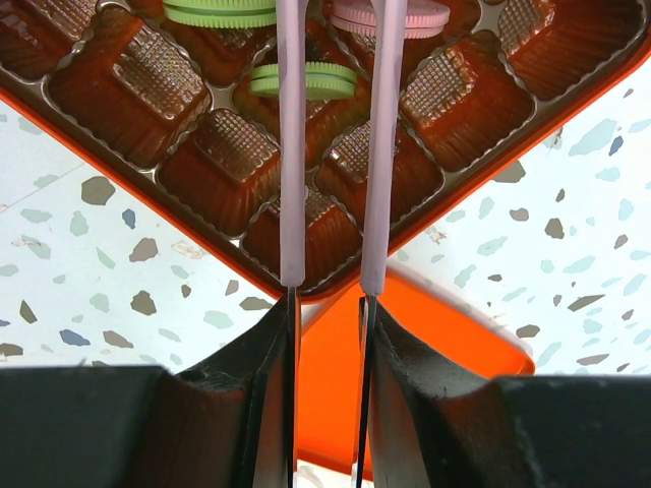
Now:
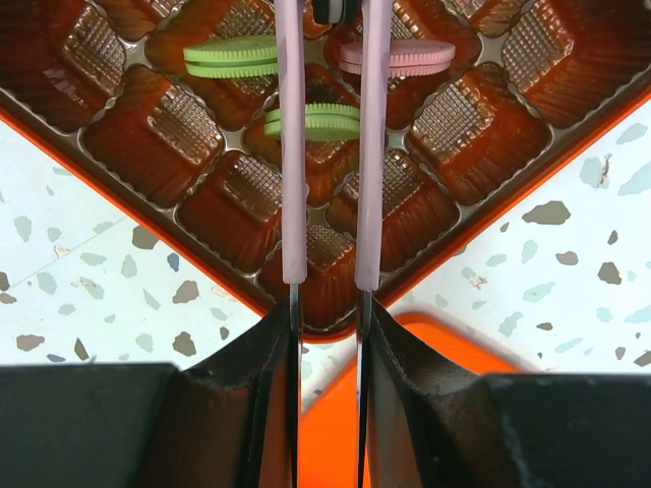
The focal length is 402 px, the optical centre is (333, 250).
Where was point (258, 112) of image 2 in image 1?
[248, 68]
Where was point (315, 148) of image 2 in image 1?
hidden
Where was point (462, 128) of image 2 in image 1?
[443, 93]
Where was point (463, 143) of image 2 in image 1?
[443, 108]
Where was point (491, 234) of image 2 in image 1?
hidden
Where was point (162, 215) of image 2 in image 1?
[142, 175]
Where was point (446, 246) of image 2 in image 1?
[429, 211]
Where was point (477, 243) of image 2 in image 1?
hidden
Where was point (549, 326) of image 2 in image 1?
[499, 278]
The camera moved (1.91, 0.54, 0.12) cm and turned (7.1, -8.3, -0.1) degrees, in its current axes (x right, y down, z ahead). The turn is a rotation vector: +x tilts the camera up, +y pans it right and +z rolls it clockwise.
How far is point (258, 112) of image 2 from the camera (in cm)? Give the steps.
Same point in image 1: (248, 68)
Lens distortion: small
Corrected for the turn = (248, 68) rotated by (-7.1, 8.3, 0.1) degrees = (310, 128)
Parallax in x = 310 - 258 = 52 px
Pixels from centre = 310 - 333 = -23 px
Depth = (focal length * move right - pixels from centre * move ahead) / parallax = (402 * 1.91 - (-23) * 0.12) / 52 = (767.82 - (-2.76)) / 52 = 770.58 / 52 = 14.8 cm
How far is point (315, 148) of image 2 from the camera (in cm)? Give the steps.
Same point in image 1: hidden, so can't triangulate
Depth: about 19.1 cm
